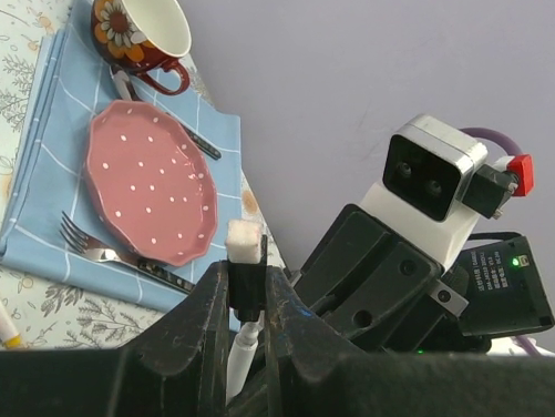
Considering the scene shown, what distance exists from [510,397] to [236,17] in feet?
2.385

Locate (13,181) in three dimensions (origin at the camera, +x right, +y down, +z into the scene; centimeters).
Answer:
(-22.6, -2.3, 35.8)

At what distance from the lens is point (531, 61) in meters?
0.565

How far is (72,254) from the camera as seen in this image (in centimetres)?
37.6

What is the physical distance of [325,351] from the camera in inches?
3.05

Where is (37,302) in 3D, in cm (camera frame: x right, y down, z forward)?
(-19.7, 7.7, 34.1)

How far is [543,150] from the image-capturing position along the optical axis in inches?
23.17

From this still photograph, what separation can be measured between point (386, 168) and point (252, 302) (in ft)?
0.419

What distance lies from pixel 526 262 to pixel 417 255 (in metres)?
0.105

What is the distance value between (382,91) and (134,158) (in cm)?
36.7

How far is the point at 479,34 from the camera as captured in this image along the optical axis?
578 mm

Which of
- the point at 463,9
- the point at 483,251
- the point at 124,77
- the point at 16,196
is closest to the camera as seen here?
the point at 483,251

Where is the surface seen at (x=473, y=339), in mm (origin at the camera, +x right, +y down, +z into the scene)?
(134, 90, 302)

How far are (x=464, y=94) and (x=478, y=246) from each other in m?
0.384

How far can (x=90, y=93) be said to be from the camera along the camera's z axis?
18.08 inches

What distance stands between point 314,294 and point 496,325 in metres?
0.129

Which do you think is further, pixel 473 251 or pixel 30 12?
pixel 30 12

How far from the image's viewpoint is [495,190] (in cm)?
21.0

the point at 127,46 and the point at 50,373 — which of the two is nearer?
the point at 50,373

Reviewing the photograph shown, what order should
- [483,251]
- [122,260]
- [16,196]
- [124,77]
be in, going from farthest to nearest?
1. [124,77]
2. [122,260]
3. [16,196]
4. [483,251]

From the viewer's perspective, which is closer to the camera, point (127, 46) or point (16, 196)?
point (16, 196)

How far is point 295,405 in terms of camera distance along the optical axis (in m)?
0.046

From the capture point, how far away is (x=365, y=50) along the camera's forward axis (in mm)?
633
